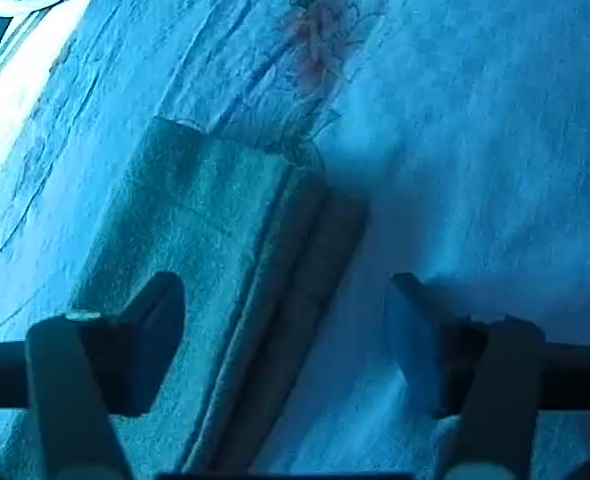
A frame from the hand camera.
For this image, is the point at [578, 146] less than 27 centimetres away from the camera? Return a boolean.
True
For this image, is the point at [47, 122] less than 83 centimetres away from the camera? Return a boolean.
True
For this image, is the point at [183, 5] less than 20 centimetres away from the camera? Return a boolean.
False
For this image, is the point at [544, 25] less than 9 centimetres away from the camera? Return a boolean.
False
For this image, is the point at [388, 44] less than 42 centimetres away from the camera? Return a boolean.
True
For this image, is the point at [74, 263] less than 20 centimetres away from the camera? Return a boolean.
False
